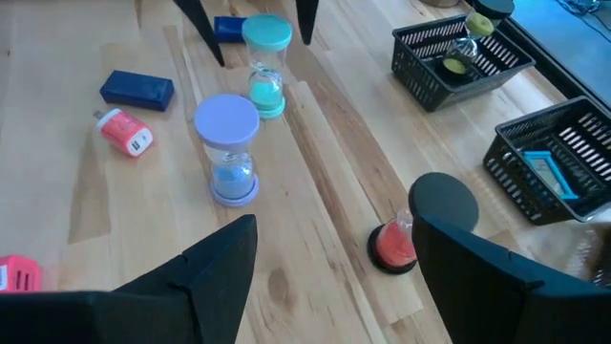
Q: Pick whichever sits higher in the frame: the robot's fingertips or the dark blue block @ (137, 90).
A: the dark blue block @ (137, 90)
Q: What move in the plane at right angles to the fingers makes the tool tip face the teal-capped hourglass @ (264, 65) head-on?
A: 5.7 cm to the left, 4.7 cm up
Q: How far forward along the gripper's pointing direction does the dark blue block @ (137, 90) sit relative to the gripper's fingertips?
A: ~23.1 cm
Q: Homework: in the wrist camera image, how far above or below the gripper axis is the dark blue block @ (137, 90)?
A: 2.3 cm up
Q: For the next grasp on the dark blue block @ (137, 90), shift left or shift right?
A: left
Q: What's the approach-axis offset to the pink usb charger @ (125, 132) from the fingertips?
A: ~17.6 cm
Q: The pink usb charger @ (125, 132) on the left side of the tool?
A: yes
